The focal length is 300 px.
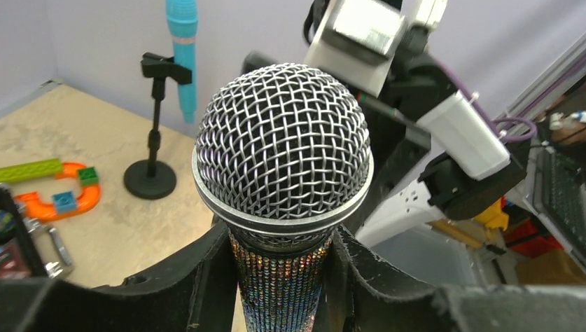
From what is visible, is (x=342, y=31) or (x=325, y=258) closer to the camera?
(x=325, y=258)

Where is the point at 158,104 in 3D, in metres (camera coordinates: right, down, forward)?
(-0.240, -0.110, 0.541)

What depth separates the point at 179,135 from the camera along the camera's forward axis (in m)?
0.817

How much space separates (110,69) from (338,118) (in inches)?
34.46

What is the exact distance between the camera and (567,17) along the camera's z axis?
52.1 cm

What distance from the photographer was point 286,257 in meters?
0.095

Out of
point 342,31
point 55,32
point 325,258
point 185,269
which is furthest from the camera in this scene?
point 55,32

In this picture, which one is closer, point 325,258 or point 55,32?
point 325,258

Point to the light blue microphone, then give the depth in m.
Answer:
(182, 54), 0.474 m

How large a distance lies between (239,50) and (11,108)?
527 mm

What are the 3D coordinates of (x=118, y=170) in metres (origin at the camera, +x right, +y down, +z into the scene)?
(-0.389, 0.010, 0.675)

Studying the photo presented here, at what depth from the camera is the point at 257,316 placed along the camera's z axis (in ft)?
0.430

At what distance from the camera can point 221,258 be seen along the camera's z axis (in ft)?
0.314

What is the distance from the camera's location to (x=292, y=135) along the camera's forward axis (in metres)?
0.072

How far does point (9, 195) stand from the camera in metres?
0.517

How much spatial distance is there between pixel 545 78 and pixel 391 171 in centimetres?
59.0

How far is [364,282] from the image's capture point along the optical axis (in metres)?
0.067

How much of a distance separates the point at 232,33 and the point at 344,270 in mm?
672
